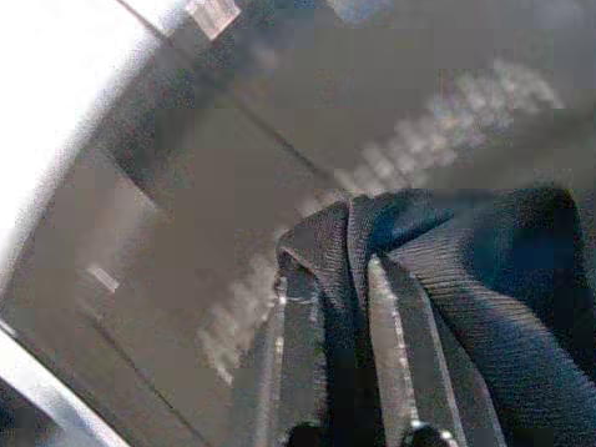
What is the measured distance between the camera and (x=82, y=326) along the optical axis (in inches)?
12.56

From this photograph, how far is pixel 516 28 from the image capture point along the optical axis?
27.7 cm

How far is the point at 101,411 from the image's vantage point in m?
0.334

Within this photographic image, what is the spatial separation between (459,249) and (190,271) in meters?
0.237

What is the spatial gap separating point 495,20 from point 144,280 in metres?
0.254

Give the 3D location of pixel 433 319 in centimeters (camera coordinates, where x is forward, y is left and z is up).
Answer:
(8.4, -2.2, -1.6)

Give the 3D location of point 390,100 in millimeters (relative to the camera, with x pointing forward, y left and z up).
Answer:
(287, -52, 70)

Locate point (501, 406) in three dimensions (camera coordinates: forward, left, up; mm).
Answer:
(86, -34, -30)

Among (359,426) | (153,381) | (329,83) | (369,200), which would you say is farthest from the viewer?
(153,381)

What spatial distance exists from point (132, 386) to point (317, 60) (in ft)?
0.779

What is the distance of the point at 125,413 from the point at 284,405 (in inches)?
12.13

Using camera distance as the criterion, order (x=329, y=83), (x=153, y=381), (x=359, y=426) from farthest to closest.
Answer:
1. (x=153, y=381)
2. (x=329, y=83)
3. (x=359, y=426)

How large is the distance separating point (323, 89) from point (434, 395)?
0.236 metres

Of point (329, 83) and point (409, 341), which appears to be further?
point (329, 83)

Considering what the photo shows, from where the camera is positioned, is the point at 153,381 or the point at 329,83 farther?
the point at 153,381

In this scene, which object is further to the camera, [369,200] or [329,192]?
[329,192]

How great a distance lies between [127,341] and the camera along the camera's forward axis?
323mm

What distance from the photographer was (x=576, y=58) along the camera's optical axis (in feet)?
0.923

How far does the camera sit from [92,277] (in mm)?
310

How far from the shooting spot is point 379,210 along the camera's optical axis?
10.6cm

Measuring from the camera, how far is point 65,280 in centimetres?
31.0

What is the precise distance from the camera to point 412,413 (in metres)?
0.067

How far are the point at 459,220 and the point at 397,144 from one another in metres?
0.198
